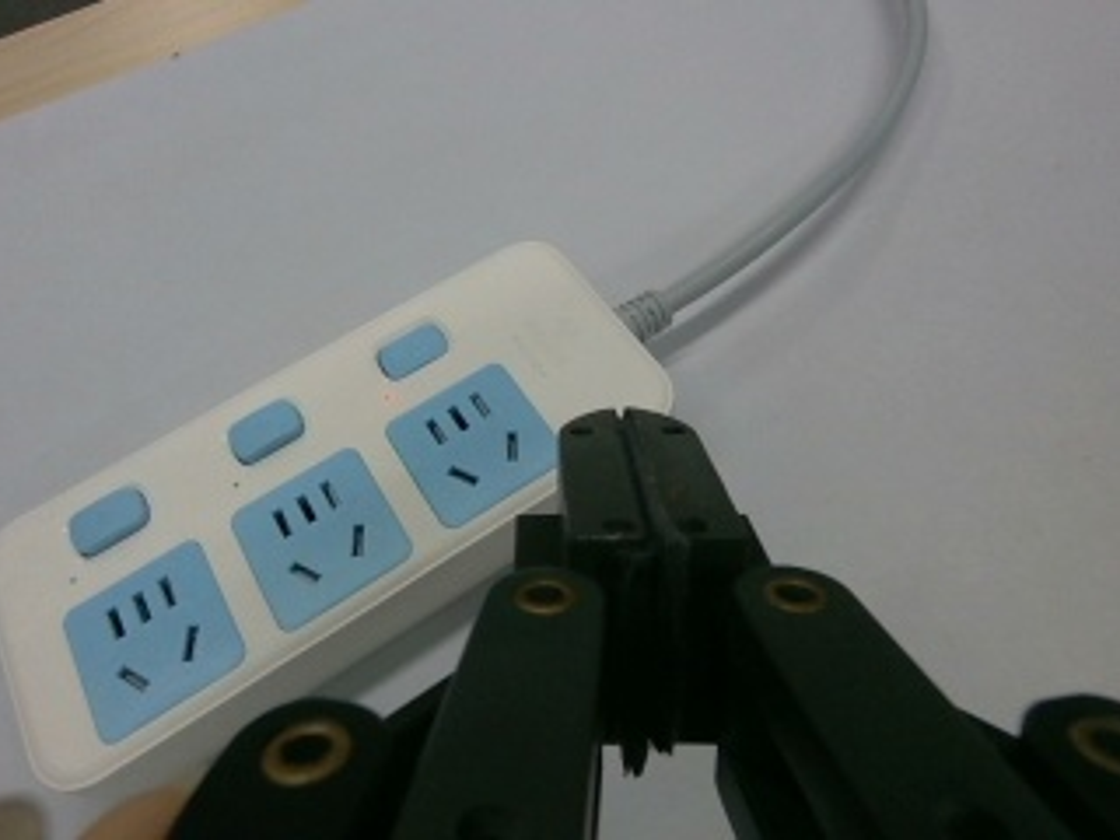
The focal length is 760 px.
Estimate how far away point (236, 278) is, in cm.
25.5
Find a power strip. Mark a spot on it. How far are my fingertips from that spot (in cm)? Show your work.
Where the fingertips would meet: pixel (625, 470), depth ≈ 11.4 cm
Power strip: pixel (201, 582), depth ≈ 17.4 cm
Ahead = object depth − fingertip depth = 17.4 − 11.4 = 6.0 cm
Right of the fingertips ≈ -9.2 cm
Down from the fingertips ≈ 3.0 cm
Straight-line distance = √(ahead² + right² + down²) = √(6.0² + (-9.2)² + 3.0²) = 11.4 cm
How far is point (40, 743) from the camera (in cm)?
16.0
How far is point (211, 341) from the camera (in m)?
0.243
